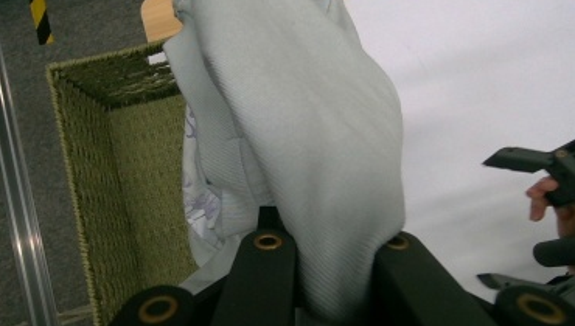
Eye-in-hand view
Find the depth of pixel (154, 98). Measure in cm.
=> Approx. 44.8 cm.
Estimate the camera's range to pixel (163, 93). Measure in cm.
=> Approx. 44.4 cm.
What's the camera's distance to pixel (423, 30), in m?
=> Approx. 0.477 m.
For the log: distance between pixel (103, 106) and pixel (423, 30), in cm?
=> Approx. 44.6 cm.
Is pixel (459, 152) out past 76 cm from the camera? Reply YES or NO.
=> NO.
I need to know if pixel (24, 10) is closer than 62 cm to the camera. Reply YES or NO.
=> NO.
